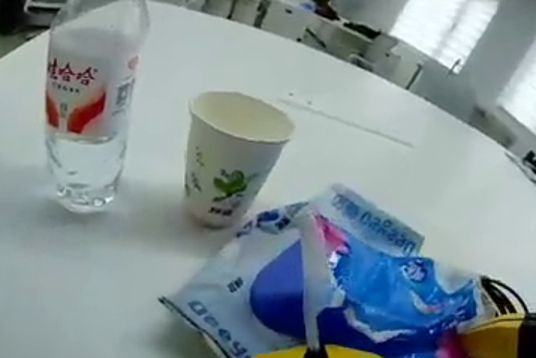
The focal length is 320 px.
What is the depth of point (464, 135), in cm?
111.5
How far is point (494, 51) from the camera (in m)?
2.631
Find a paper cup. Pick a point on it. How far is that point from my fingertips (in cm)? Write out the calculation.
Where the fingertips would meet: at (309, 330), depth ≈ 12.4 cm
Paper cup: at (217, 180), depth ≈ 19.5 cm
Ahead = object depth − fingertip depth = 19.5 − 12.4 = 7.1 cm
Right of the fingertips ≈ -6.0 cm
Down from the fingertips ≈ -6.8 cm
Distance = √(ahead² + right² + down²) = √(7.1² + (-6.0)² + (-6.8)²) = 11.5 cm
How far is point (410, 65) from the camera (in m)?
3.274
